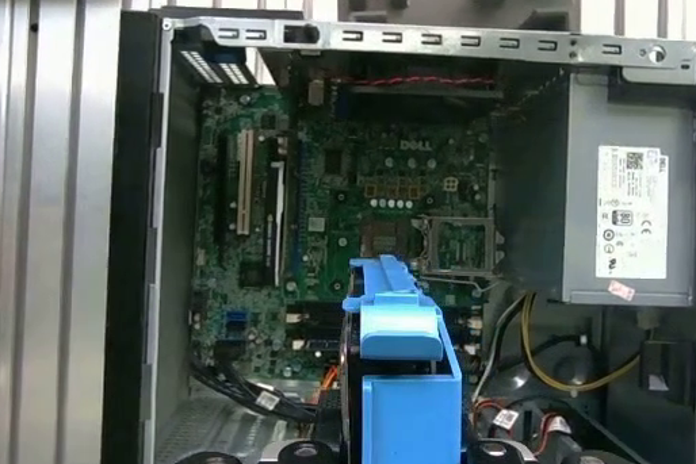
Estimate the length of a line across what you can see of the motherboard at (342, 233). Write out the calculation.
Physical size ≈ 24.5 cm
Edges: (197, 226), (495, 242)
Apparent size = √((495 - 197)² + (242 - 226)²) = 298 px
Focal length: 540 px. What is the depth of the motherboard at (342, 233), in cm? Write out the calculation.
Distance from the camera = focal length · physical size / apparent size = 540 · 24.5 / 298 = 44.4 cm
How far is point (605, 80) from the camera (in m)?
0.316
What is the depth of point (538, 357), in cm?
46.2
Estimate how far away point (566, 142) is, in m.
0.317
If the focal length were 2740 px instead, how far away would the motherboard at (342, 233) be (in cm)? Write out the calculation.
Distance from the camera = focal length · physical size / apparent size = 2740 · 24.5 / 298 = 225.3 cm
